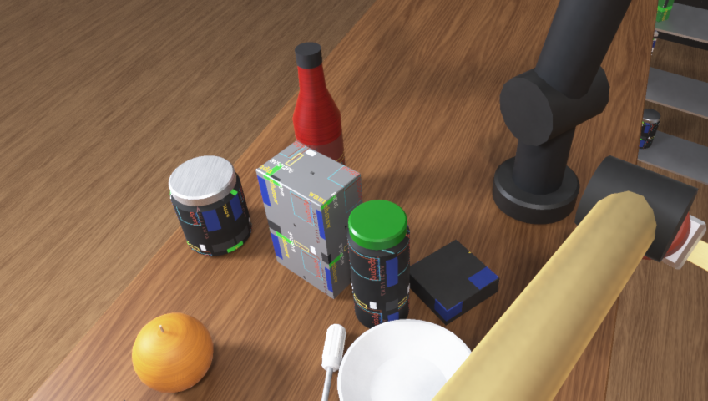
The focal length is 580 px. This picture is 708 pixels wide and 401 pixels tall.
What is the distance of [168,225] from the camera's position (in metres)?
1.978

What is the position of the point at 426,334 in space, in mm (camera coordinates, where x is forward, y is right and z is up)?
(624, 78, -144)

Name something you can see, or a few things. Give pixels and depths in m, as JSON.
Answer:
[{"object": "box", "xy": [311, 214], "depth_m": 0.604}, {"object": "jar", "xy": [379, 261], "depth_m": 0.563}, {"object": "screwdriver", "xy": [332, 354], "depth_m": 0.611}]

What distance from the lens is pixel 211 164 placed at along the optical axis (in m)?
0.718

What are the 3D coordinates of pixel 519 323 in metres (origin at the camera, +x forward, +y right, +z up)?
(0.284, 0.081, -0.060)

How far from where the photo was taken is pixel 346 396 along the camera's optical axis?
0.574 meters

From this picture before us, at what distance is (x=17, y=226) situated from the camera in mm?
2018

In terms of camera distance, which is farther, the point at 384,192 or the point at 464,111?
the point at 464,111

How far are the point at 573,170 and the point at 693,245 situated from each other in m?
0.343

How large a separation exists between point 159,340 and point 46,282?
1.477 meters

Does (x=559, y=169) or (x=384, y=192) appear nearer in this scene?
(x=559, y=169)

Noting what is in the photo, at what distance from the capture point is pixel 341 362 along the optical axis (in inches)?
24.63

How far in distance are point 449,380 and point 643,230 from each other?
0.178 m

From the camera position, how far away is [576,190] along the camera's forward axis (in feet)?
2.448

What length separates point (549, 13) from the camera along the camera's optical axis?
1167mm

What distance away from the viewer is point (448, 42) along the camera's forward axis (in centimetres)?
111.0

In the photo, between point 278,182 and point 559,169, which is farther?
point 559,169
